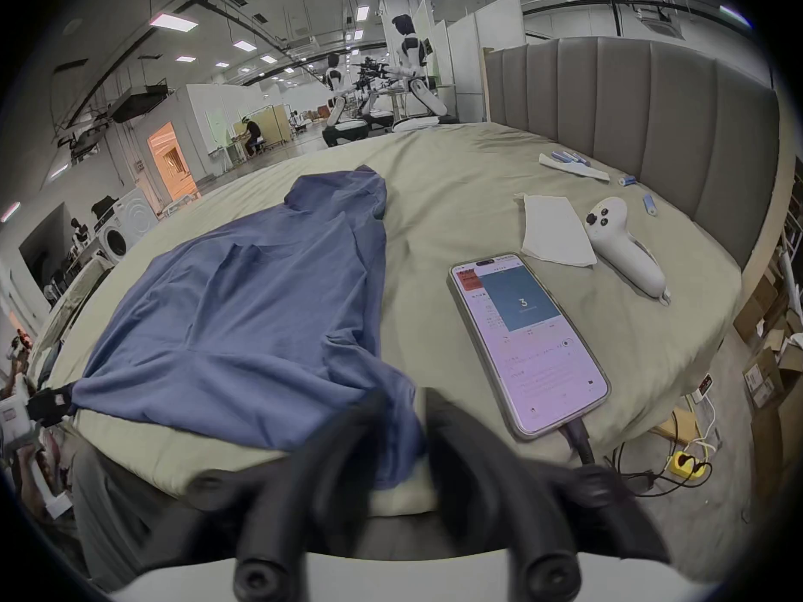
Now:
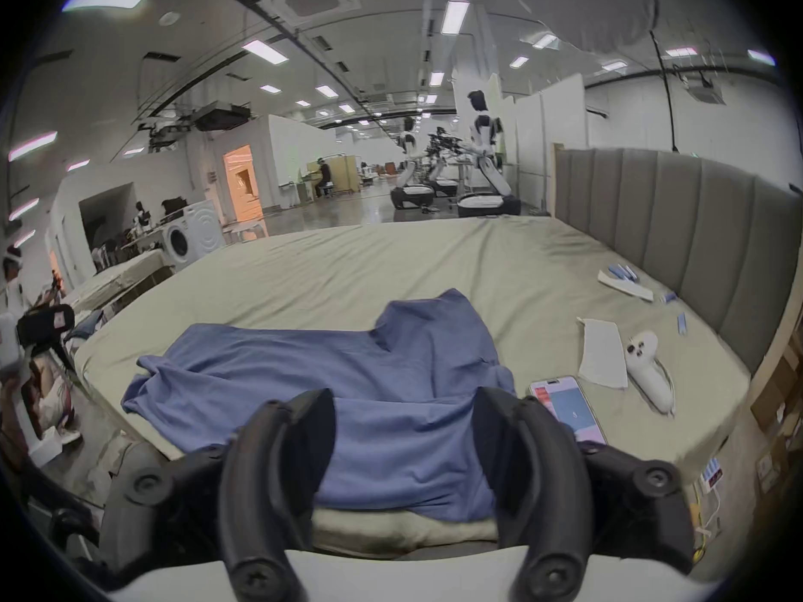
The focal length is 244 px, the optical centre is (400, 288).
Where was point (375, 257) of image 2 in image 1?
[286, 183]
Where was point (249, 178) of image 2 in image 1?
[178, 155]
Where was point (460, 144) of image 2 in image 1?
[387, 69]
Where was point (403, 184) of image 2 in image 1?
[334, 122]
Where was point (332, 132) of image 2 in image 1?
[256, 87]
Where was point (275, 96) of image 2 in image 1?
[191, 65]
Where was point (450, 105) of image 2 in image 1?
[380, 39]
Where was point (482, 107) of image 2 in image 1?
[409, 30]
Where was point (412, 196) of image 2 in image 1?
[345, 131]
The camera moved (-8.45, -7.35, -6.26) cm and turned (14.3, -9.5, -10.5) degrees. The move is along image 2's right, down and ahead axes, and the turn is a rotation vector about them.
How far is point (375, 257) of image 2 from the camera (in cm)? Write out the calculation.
Match in image 1: (286, 183)
Lens distortion: too large to triangulate
Estimated depth ≈ 71.8 cm
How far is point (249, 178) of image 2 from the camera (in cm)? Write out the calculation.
Match in image 1: (178, 155)
Lens distortion: too large to triangulate
Estimated depth ≈ 639.0 cm
